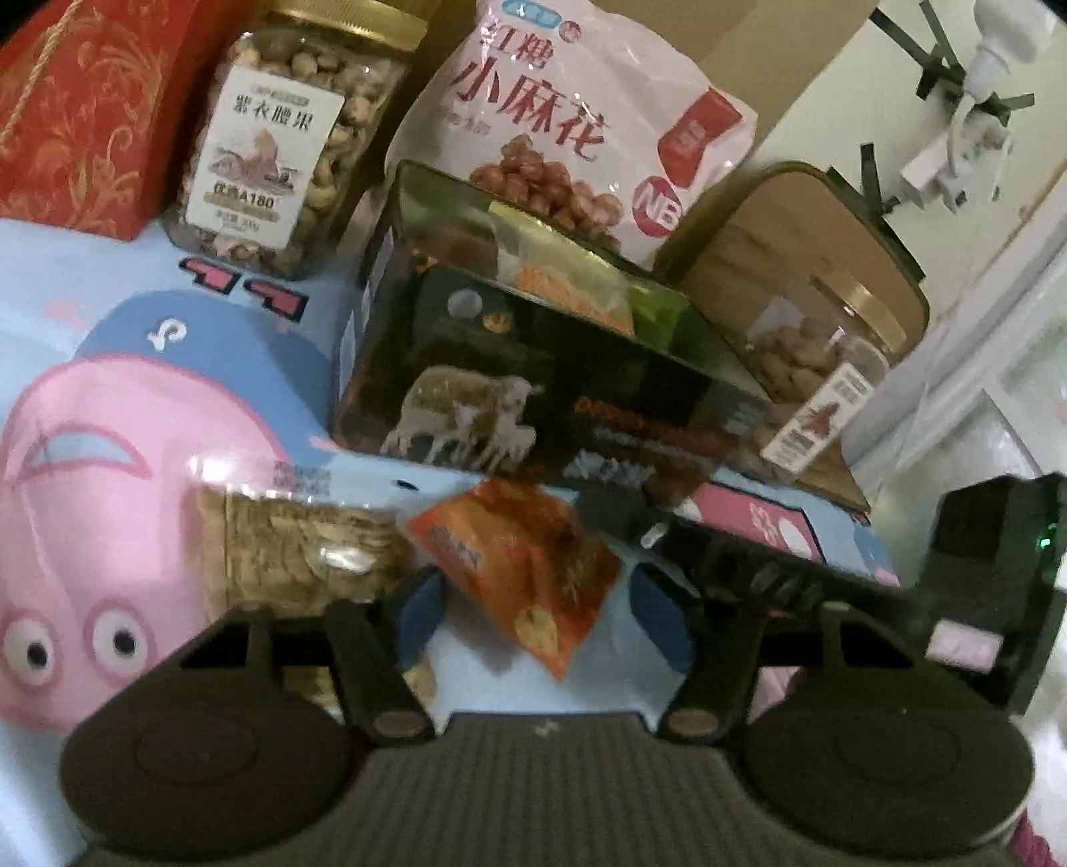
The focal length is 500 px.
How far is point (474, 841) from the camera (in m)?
0.040
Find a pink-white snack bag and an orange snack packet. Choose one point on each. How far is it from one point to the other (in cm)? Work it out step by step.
Pink-white snack bag: at (575, 115), depth ≈ 23.4 cm
Orange snack packet: at (533, 587), depth ≈ 15.9 cm
Difference in the image plane ≈ 24.0 cm
Depth difference = 23.4 - 15.9 = 7.5 cm
Distance = √(difference in the image plane² + depth difference²) = √(24.0² + 7.5²) = 25.1 cm
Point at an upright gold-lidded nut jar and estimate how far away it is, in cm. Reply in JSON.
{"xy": [287, 145], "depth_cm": 17.1}
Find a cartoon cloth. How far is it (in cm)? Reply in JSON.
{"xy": [133, 413], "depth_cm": 12.9}
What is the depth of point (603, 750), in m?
0.055
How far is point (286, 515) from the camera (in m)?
0.141
